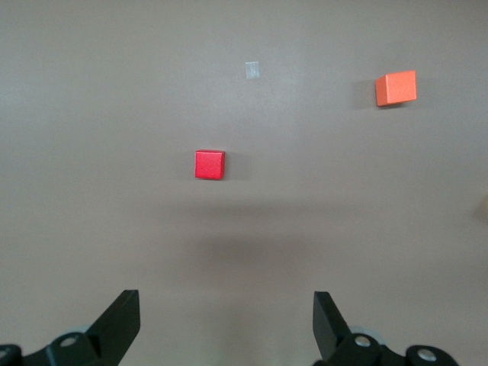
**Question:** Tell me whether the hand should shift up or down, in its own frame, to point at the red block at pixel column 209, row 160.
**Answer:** up

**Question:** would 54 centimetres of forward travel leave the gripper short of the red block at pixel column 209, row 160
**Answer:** no

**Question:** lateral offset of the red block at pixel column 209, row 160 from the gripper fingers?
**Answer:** left: 5.8 centimetres

